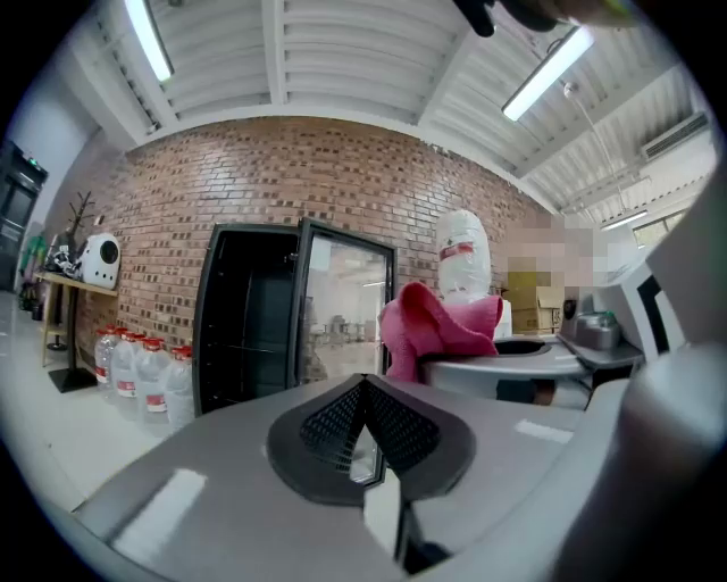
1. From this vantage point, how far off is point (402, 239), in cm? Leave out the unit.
107.8
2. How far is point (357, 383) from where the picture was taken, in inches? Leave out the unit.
3.7
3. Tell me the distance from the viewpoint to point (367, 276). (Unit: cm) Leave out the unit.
64.0
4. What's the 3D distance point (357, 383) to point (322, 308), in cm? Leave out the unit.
46.4
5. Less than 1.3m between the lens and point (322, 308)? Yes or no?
Yes
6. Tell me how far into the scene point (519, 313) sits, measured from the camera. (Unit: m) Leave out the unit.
0.934
